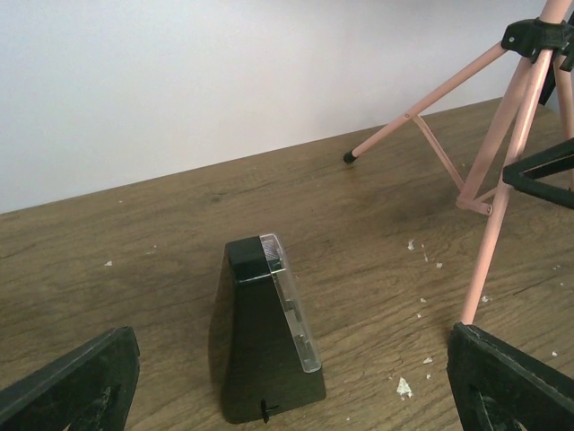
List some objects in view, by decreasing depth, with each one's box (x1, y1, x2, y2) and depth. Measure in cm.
white paint chip: [396, 377, 413, 400], 36.1 cm
pink tripod: [344, 0, 574, 324], 35.1 cm

